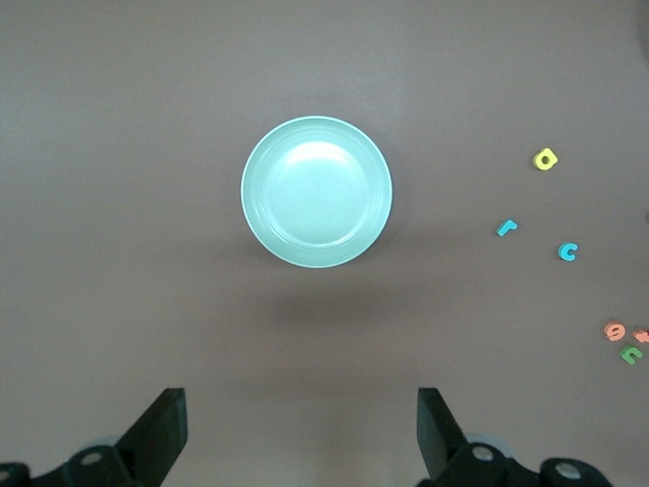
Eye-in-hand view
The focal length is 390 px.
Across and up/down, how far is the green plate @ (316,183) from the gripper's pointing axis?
0.5 centimetres to the left and 11.7 centimetres up.
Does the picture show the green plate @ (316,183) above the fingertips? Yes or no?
Yes.
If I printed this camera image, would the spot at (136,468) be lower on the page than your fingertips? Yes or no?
Yes.
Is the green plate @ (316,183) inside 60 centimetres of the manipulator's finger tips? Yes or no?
Yes.
